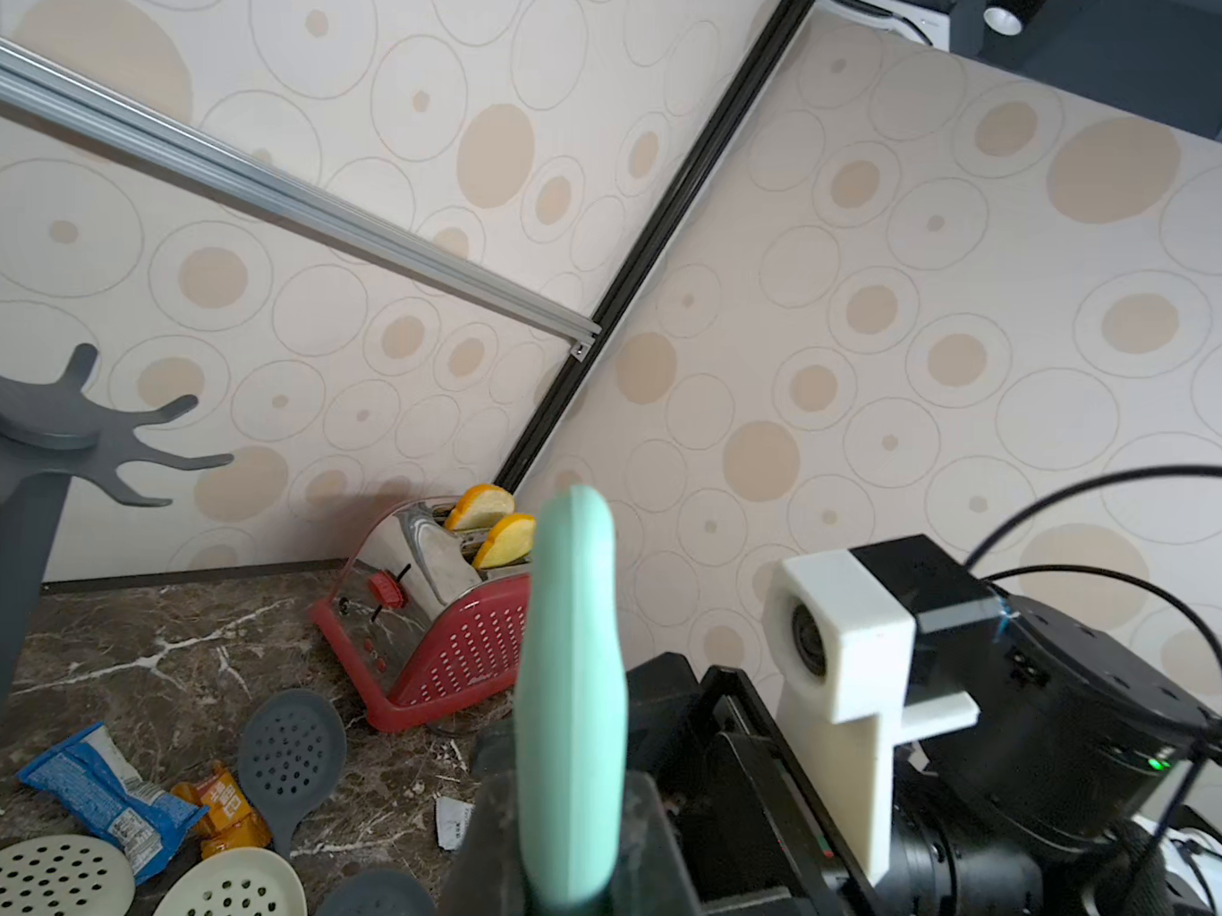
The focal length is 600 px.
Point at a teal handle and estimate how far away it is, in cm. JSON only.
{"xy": [572, 689], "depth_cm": 7.0}
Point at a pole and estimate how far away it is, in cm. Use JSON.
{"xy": [17, 524], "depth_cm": 18.3}
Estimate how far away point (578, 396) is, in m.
0.997
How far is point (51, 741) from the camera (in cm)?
48.4
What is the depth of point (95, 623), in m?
0.580
